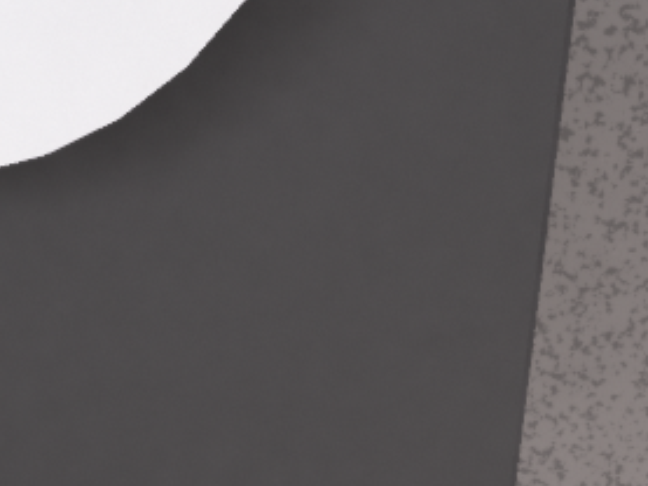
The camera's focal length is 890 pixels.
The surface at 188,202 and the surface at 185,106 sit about 2.5 centimeters from each other.
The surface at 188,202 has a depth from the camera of 24.6 centimeters.
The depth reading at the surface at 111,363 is 26.5 centimeters.
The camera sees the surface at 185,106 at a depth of 23.8 centimeters.
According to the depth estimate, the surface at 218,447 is 27.1 centimeters from the camera.
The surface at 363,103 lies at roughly 23.2 centimeters from the camera.
